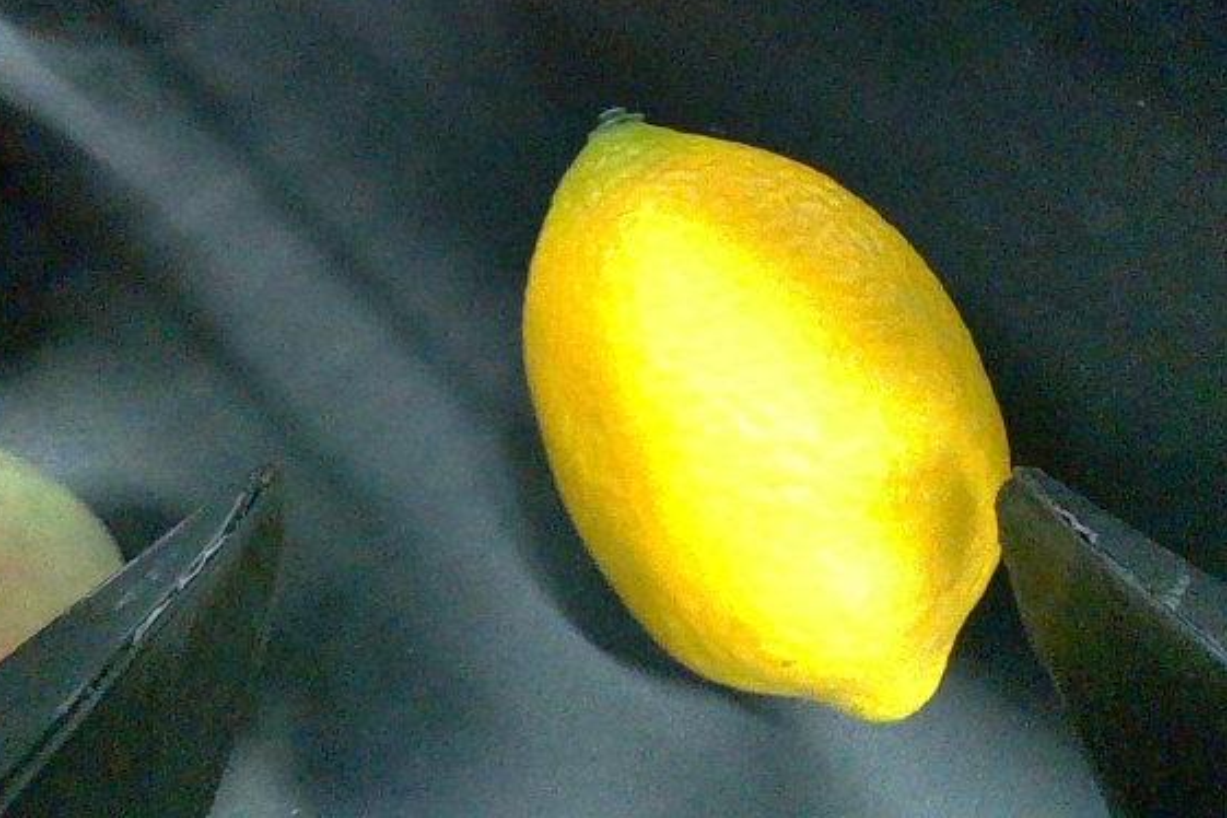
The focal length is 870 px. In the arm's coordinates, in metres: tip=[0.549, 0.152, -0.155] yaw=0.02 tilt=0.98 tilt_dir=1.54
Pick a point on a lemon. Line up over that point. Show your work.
Lemon: pixel (762, 412)
Spot straight below the gripper: (619, 519)
Error right in the image ≈ 0.015 m
Error up in the image ≈ 0.010 m
Image right, in the arm's axes = (cos(yaw), sin(yaw)) = (cos(0.02), sin(0.02)) = (1.000, 0.020)
Image up, in the arm's axes = (-sin(yaw), cos(yaw)) = (-0.020, 1.000)
Move = error right · image right + error up · image up = 0.015 · (1.000, 0.020) + 0.010 · (-0.020, 1.000) = (0.015, 0.010) m
New position = tip + move = (0.549, 0.152) + (0.015, 0.010) = (0.564, 0.162) m
Length of the move = √(0.015² + 0.010²) = 0.018 m
Lined up before moving (within 0.02 m)? 0.018 < 0.02, so yes
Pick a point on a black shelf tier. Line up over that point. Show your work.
Black shelf tier: pixel (305, 206)
Spot straight below the gripper: (619, 519)
Error right in the image ≈ -0.059 m
Error up in the image ≈ 0.074 m
Image right, in the arm's axes = (cos(yaw), sin(yaw)) = (cos(0.02), sin(0.02)) = (1.000, 0.020)
Image up, in the arm's axes = (-sin(yaw), cos(yaw)) = (-0.020, 1.000)
Move = error right · image right + error up · image up = -0.059 · (1.000, 0.020) + 0.074 · (-0.020, 1.000) = (-0.060, 0.073) m
New position = tip + move = (0.549, 0.152) + (-0.060, 0.073) = (0.489, 0.225) m
Length of the move = √((-0.060)² + 0.073²) = 0.094 m
Lined up before moving (within 0.02 m)? 0.094 ≥ 0.02, so no
